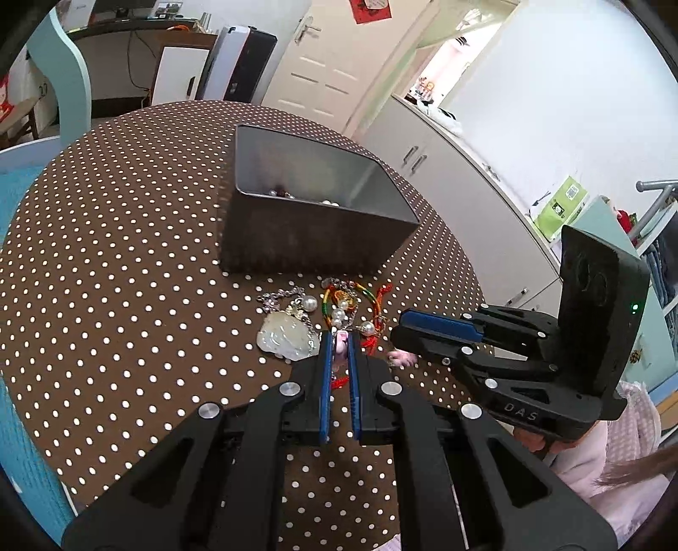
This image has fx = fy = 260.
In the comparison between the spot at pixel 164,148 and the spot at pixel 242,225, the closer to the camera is the spot at pixel 242,225.
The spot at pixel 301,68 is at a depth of 156 cm.
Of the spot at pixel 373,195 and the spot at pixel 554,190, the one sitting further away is the spot at pixel 554,190.
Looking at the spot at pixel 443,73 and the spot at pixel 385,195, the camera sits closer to the spot at pixel 385,195.
